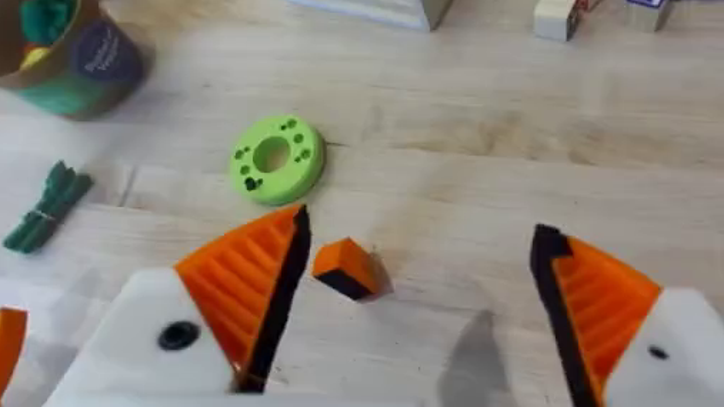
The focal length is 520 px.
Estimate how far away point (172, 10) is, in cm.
62.8
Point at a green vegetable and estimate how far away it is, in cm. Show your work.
Pixel: (47, 207)
Opposite edges: (21, 253), (75, 170)
Apparent span = sqrt((75 - 21)^2 + (253 - 170)^2) = 99 px
Real span ≈ 9.5 cm
Distance = focal length * real span / apparent span = 520 * 9.5 / 99 = 49.9 cm
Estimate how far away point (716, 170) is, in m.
0.393
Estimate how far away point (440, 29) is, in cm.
51.2
